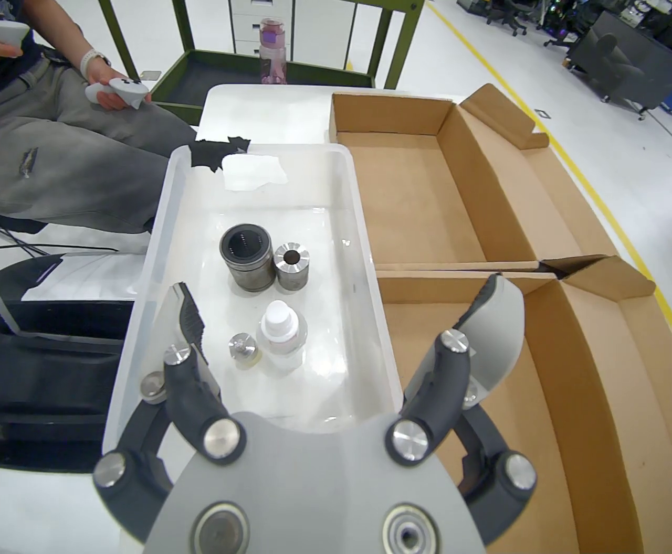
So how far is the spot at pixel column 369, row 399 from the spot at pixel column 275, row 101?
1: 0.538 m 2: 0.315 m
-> 1
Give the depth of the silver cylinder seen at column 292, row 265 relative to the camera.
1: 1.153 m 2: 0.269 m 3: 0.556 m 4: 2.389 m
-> 2
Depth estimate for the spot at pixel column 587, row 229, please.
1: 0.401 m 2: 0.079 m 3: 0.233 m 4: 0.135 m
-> 1
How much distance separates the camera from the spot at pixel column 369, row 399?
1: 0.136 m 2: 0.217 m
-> 2
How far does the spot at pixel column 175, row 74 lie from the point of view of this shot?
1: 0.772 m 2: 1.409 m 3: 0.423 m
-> 1
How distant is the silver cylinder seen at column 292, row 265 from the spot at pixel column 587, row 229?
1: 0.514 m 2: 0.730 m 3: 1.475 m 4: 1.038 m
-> 1
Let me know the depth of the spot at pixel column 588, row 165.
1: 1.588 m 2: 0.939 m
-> 1
